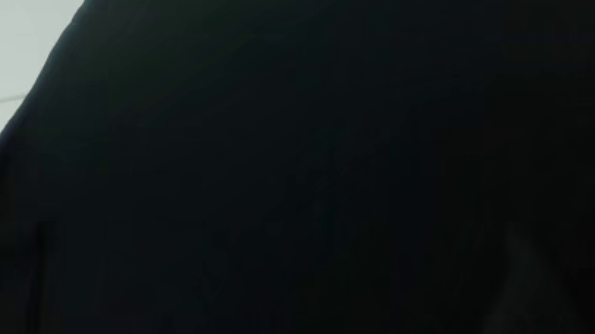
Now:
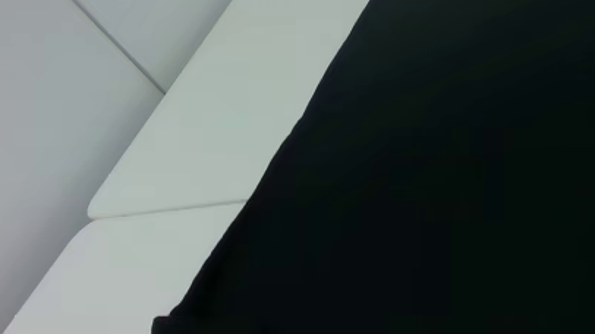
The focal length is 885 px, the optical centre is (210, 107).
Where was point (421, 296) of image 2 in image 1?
[191, 183]
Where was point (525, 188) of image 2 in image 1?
[291, 67]
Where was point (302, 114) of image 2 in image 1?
[82, 4]
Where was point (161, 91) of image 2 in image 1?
out of view
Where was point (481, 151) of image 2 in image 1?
[252, 33]
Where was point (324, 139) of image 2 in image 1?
[104, 28]
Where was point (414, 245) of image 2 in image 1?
[187, 132]
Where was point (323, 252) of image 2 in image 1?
[99, 145]
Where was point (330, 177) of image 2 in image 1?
[109, 68]
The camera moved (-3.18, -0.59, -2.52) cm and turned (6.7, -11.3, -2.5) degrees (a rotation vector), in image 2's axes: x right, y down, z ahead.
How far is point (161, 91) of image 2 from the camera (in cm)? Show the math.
In image 1: out of view, so can't triangulate
Depth ~ 95.7 cm
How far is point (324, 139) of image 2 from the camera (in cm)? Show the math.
In image 1: (104, 28)
Lens distortion: small
With the camera's turn undone = (104, 28) rotated by (-6.7, 11.3, 2.5) degrees = (281, 131)
Parallax in x = 281 - 324 = -43 px
Pixels from centre = 281 - 210 = 71 px
Depth = (focal length * move right - pixels from centre * move ahead) / parallax = (885 * (-3.18) - 71 * (-2.52)) / (-43) = (-2814.3 - (-178.92)) / (-43) = -2635.38 / (-43) = 61.3 cm
